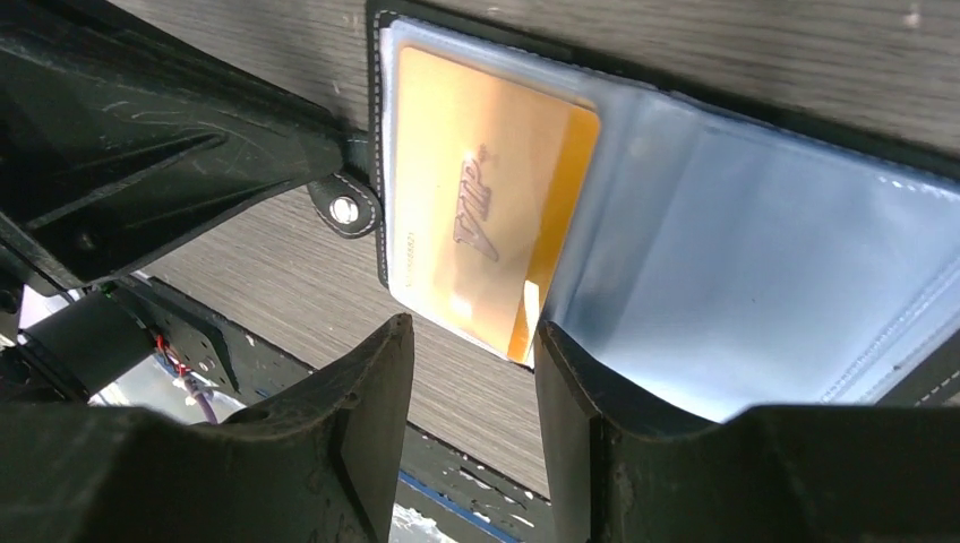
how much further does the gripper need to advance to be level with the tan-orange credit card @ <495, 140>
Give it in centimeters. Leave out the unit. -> 2.0
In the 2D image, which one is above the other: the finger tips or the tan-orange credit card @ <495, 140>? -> the tan-orange credit card @ <495, 140>
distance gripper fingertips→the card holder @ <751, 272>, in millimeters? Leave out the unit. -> 77
